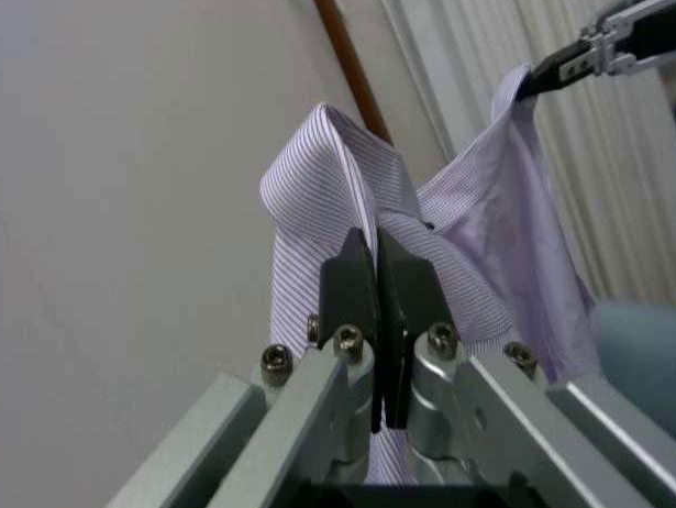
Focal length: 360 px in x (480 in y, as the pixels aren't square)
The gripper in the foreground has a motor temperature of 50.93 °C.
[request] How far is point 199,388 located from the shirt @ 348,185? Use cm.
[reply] 54.2
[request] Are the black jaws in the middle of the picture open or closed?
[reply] Closed on the fabric
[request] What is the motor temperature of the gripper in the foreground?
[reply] 50.93 °C
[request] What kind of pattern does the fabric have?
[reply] Thin stripes
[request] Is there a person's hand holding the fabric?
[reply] No, robot grippers are holding it.
